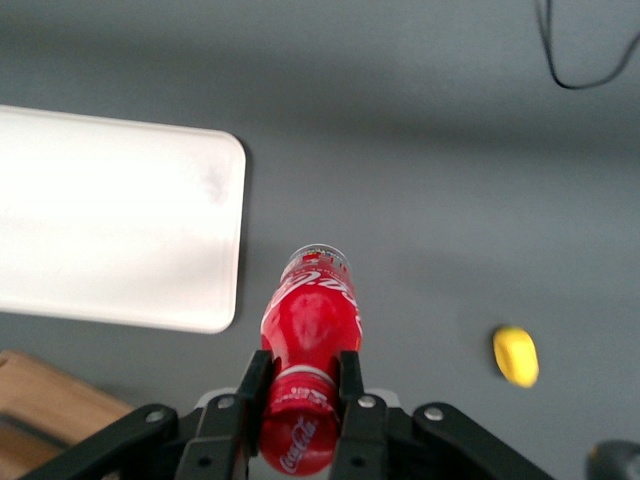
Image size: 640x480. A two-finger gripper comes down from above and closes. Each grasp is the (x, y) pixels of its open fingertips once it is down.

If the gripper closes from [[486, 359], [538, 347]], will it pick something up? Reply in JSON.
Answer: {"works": true}

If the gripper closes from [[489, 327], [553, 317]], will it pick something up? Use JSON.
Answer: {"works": false, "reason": "slips"}

